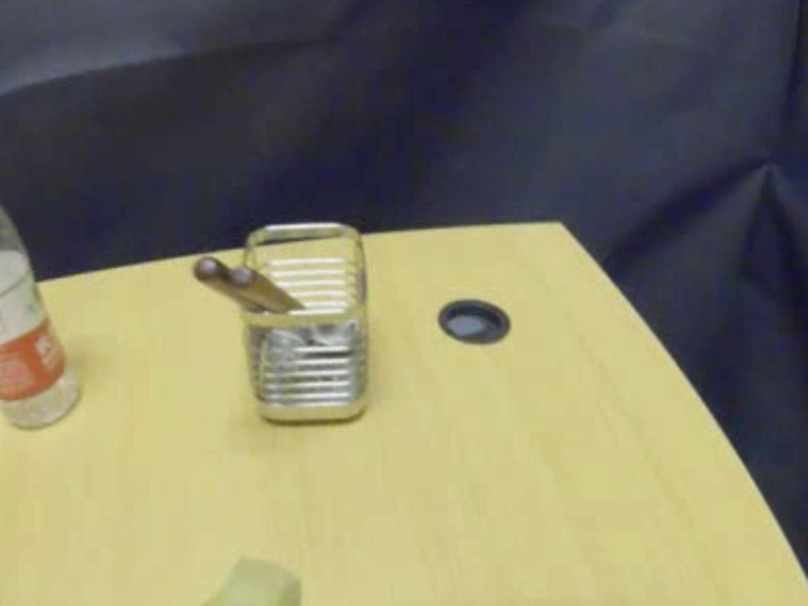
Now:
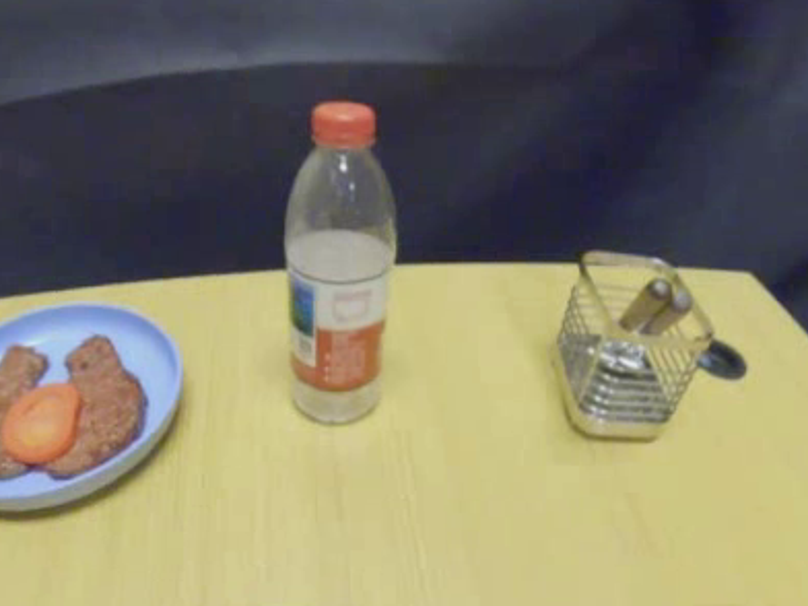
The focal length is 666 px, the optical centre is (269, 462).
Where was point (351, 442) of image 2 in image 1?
[42, 443]
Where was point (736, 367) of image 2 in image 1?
[498, 331]
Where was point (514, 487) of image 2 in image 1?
[179, 479]
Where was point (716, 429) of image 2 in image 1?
[443, 402]
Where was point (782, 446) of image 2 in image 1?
[531, 414]
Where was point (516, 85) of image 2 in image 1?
[270, 62]
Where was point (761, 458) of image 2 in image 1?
[497, 430]
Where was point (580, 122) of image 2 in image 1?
[351, 89]
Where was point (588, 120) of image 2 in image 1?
[361, 85]
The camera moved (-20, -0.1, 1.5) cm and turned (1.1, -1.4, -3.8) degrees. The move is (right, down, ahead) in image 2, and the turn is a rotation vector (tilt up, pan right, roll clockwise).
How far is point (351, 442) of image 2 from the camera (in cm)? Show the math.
In image 1: (42, 443)
Lens distortion: too large to triangulate
Depth by eye ≈ 43.6 cm
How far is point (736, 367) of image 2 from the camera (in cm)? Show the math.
In image 1: (498, 331)
Lens distortion: too large to triangulate
Depth by eye ≈ 45.7 cm
